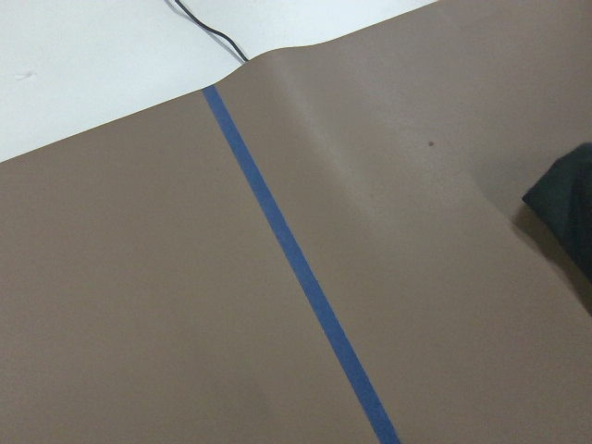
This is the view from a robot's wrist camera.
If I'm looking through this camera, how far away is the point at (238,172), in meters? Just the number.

0.29

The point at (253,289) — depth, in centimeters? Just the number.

26

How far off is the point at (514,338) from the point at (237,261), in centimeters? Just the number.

17

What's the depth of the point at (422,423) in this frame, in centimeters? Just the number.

22

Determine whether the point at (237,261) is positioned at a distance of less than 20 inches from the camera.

Yes.

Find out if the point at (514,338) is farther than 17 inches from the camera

No.

